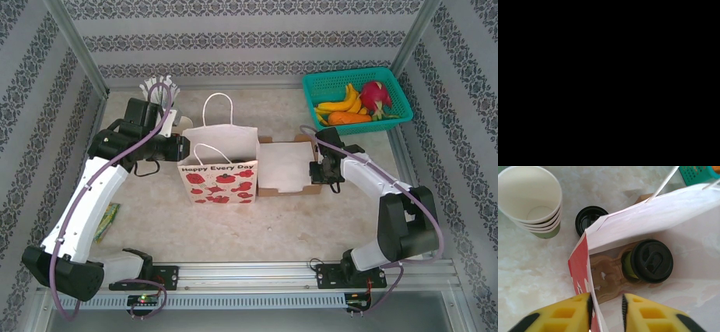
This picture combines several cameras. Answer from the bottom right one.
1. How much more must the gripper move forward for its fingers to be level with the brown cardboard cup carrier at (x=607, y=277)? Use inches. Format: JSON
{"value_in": 7.8}
